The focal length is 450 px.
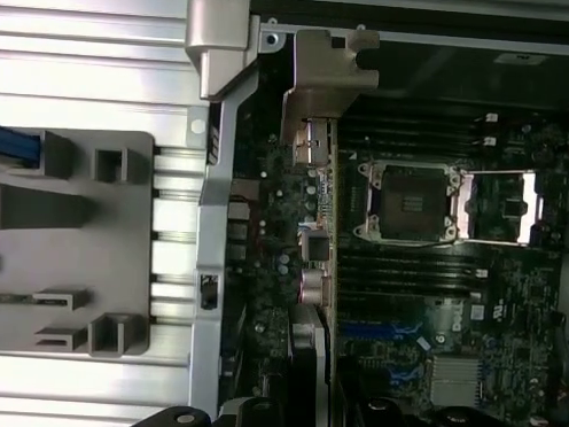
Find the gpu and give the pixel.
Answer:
(312,301)

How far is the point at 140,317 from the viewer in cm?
41.8

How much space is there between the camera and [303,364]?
141mm

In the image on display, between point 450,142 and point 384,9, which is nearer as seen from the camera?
point 384,9

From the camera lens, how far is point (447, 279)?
405 millimetres

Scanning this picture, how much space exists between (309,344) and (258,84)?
179 mm

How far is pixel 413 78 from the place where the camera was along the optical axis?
35.5 cm

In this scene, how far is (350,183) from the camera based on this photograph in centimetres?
40.6

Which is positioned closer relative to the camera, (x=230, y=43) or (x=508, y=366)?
(x=230, y=43)

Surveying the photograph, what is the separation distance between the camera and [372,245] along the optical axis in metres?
0.405

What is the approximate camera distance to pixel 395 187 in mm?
405

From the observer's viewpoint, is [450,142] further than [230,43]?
Yes

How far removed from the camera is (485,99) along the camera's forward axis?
0.393 metres

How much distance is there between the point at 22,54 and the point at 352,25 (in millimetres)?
331

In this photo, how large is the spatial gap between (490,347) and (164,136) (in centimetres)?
35.9

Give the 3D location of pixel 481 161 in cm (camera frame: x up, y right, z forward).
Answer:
(4.7, 17.7, 40.7)

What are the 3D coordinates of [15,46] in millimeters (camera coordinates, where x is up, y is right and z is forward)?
(155, -250, 426)

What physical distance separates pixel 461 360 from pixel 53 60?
467mm
